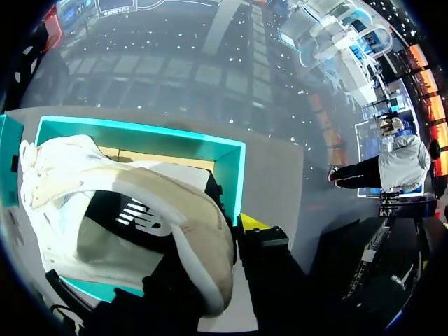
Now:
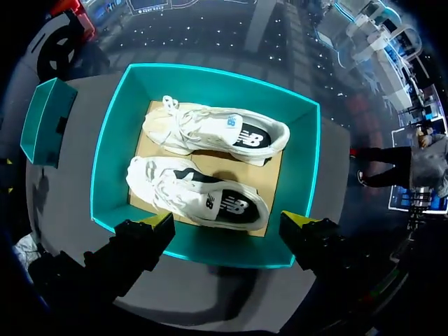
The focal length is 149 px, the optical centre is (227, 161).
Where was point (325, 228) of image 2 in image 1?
on the gripper
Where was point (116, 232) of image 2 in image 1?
on the gripper
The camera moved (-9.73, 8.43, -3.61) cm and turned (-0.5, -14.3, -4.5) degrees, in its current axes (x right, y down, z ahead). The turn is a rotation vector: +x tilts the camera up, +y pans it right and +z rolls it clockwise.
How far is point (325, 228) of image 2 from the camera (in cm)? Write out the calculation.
Same point in image 1: it moves with the camera, so can't triangulate
Depth by eye ≈ 6.5 cm
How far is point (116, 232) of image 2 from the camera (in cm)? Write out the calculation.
Same point in image 1: it moves with the camera, so can't triangulate
Depth by eye ≈ 6.0 cm
